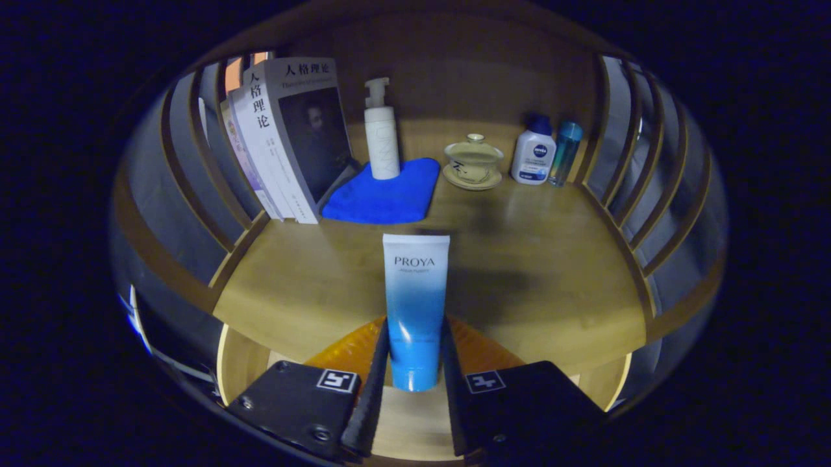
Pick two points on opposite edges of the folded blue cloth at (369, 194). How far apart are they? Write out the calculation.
Real size ≈ 13.6 cm
Opposite edges: (329, 198), (433, 188)
Size in pixels = √((433 − 329)² + (198 − 188)²) = 104 px
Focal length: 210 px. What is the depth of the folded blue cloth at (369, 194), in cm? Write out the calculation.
Depth = focal length × real size / size in pixels = 210 × 13.6 / 104 = 27.5 cm
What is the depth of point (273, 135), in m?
0.156
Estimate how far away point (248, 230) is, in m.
0.226
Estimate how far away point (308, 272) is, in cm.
19.4
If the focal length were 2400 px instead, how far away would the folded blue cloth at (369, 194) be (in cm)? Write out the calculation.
Depth = focal length × real size / size in pixels = 2400 × 13.6 / 104 = 313.8 cm
